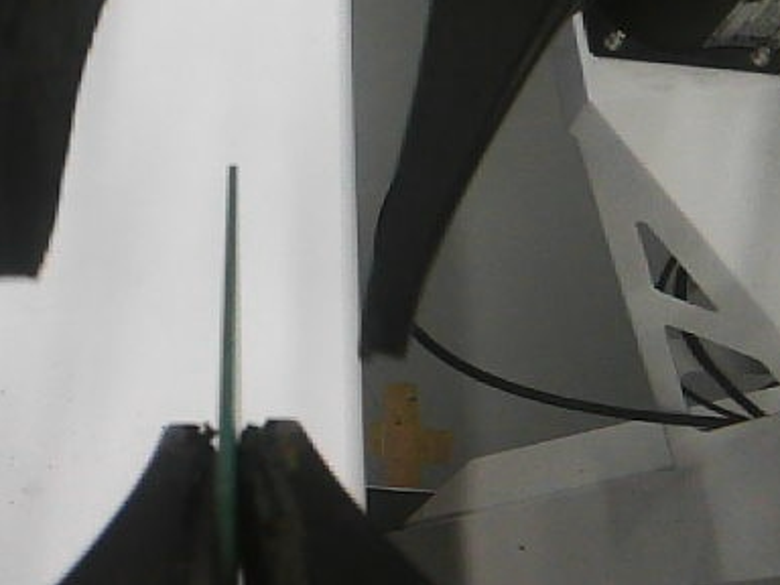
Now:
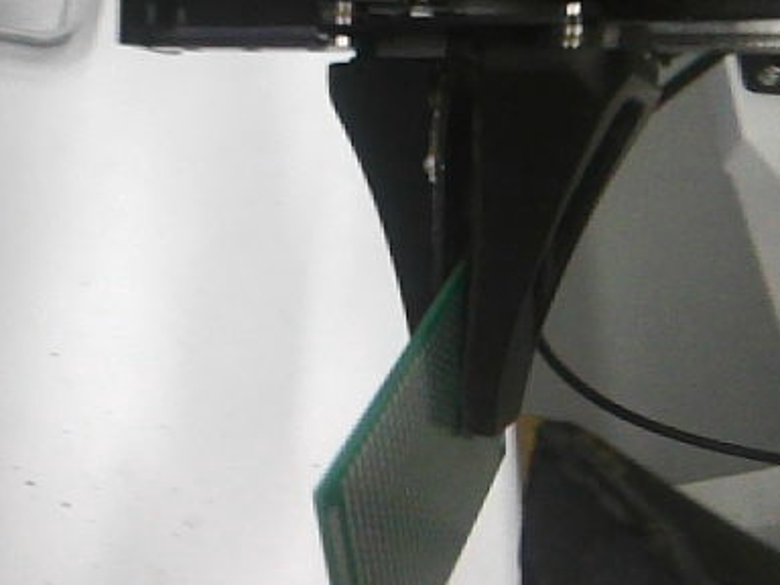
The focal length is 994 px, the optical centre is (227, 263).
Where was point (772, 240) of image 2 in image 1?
[617, 204]
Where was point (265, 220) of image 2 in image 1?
[114, 182]
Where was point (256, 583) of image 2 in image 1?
hidden
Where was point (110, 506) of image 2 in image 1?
out of view
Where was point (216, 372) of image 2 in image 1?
[59, 337]
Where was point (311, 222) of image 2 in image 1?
[162, 184]
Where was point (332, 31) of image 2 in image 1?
moved
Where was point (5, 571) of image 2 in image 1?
out of view
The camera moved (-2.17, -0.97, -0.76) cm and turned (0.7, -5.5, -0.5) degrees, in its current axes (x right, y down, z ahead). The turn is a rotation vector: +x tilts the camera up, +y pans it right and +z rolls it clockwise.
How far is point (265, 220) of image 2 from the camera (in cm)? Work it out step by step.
In image 1: (114, 182)
Lens distortion: small
With the camera's turn undone = (114, 182) rotated by (-0.7, 5.5, 0.5) degrees = (211, 194)
Shift in x = 211 - 265 = -54 px
Pixels from centre = 211 - 227 = -16 px
Depth = (focal length · move right - pixels from centre · move ahead) / shift = (994 · (-2.17) - (-16) · (-0.76)) / (-54) = (-2156.98 - 12.16) / (-54) = -2169.14 / (-54) = 40.2 cm
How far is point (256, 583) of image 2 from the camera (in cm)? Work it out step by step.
In image 1: hidden, so can't triangulate
Estimated depth ≈ 32.6 cm
